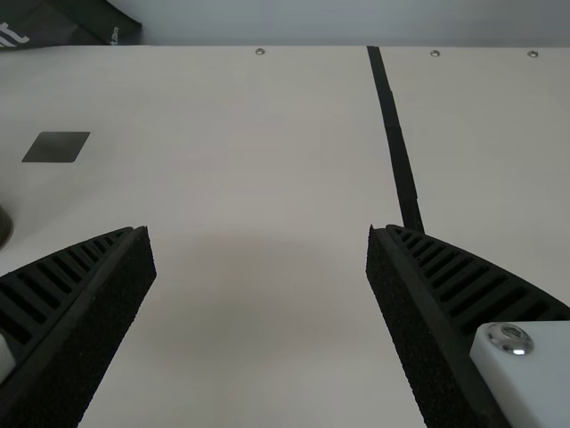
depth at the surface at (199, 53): 19.1 inches
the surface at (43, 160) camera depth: 14.0 inches
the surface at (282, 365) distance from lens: 9.9 inches
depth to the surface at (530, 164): 14.9 inches
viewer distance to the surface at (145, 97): 16.6 inches
